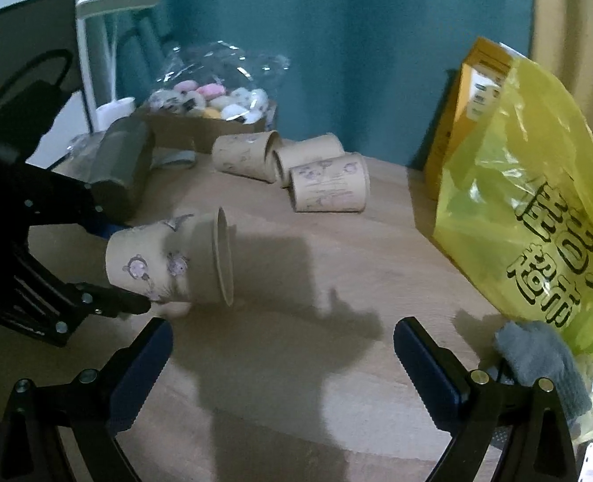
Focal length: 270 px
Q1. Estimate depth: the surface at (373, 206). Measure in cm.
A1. about 35.4 centimeters

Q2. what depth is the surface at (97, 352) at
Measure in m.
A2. about 0.171 meters

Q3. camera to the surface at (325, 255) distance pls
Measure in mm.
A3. about 280 millimeters

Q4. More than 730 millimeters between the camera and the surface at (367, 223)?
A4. no

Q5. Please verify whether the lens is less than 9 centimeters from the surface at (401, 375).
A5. no

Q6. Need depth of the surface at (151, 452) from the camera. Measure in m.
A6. about 0.126 meters

